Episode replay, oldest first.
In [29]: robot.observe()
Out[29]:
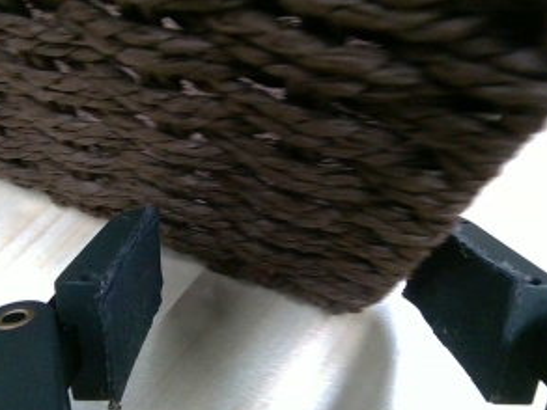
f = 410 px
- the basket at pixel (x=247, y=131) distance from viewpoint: 0.07 m
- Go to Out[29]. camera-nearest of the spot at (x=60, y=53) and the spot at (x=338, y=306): The spot at (x=60, y=53)
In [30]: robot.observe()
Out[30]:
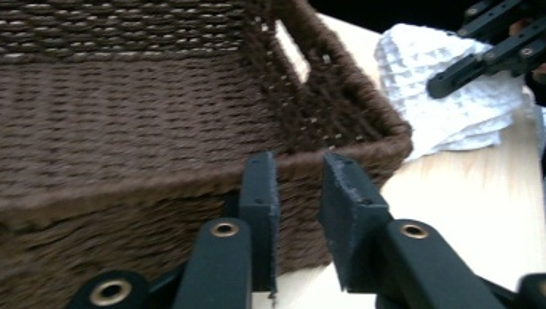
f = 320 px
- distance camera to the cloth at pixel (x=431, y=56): 0.25 m
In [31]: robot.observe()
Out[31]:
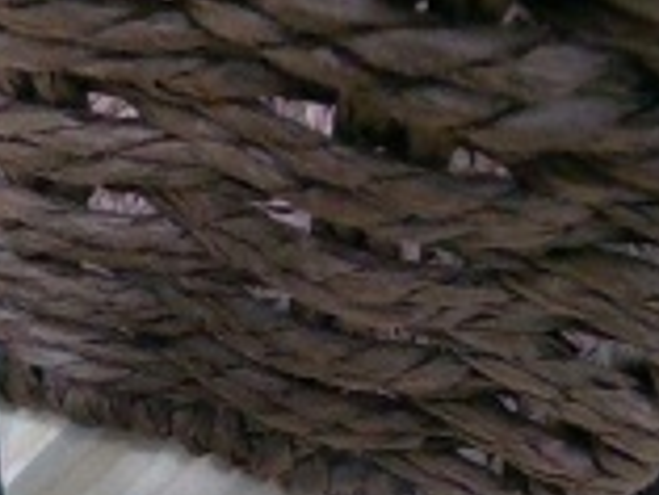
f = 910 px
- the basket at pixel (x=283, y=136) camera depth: 0.07 m
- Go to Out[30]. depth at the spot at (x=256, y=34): 0.32 m
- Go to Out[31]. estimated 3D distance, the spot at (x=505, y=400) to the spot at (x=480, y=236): 0.02 m
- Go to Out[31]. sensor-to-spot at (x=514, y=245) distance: 0.07 m
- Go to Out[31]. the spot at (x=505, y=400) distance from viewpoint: 0.08 m
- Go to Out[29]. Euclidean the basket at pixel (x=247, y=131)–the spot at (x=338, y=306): 0.06 m
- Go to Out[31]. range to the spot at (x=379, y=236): 0.07 m
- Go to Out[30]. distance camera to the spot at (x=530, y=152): 0.31 m
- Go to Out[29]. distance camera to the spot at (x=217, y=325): 0.11 m
